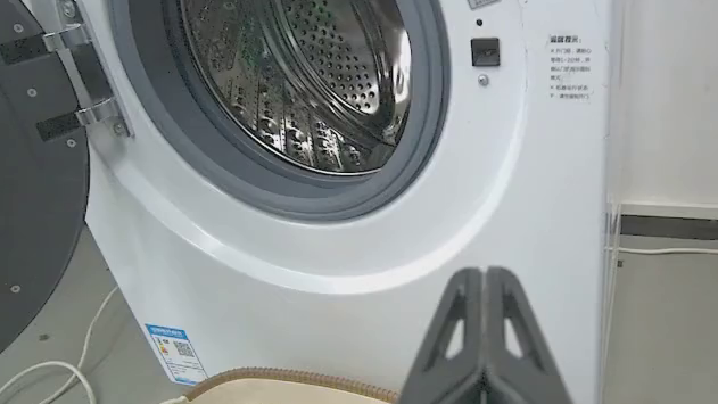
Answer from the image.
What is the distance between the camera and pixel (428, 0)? approx. 442 mm
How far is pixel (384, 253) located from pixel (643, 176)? approx. 609 mm
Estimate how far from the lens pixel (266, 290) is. approx. 663 mm
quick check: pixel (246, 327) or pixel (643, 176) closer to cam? pixel (246, 327)
